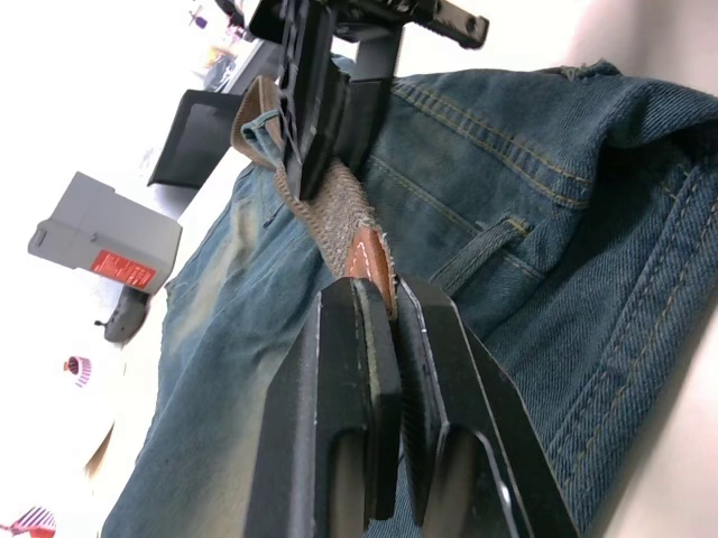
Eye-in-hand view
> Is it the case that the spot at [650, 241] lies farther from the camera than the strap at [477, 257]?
no
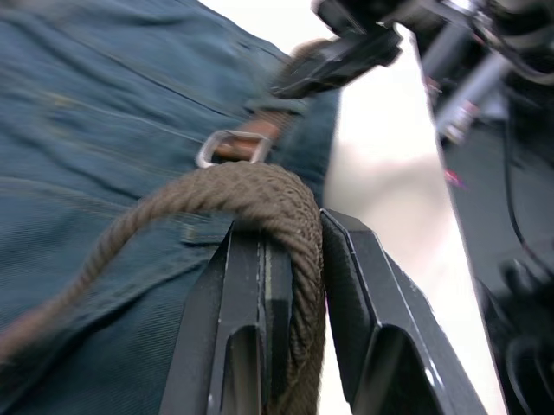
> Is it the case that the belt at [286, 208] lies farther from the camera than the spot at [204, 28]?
no
